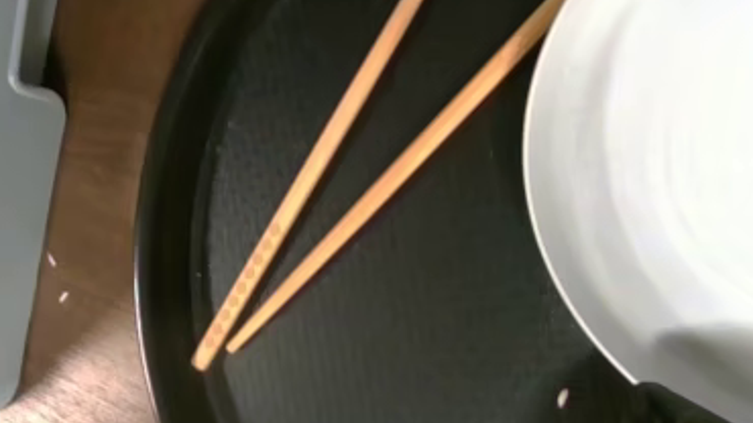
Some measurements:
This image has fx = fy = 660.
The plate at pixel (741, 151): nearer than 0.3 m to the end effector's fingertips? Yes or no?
yes
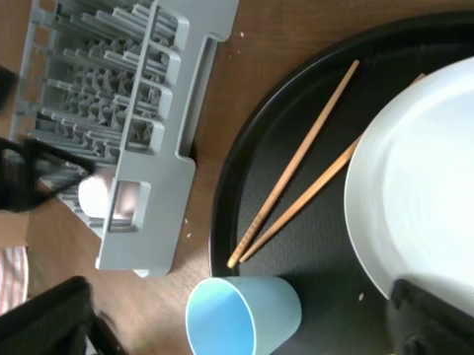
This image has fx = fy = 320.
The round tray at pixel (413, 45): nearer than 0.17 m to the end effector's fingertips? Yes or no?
no
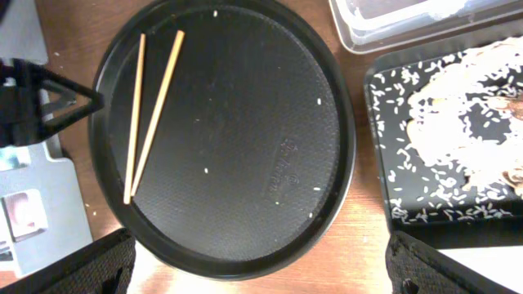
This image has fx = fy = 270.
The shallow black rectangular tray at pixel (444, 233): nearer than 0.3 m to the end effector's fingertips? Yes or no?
yes
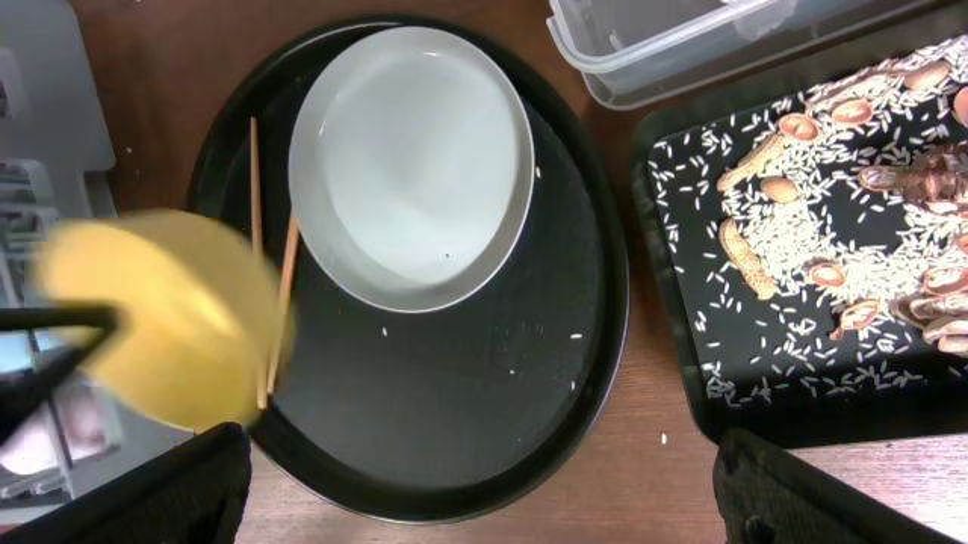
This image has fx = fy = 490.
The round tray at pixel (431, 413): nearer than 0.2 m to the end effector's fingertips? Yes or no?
no
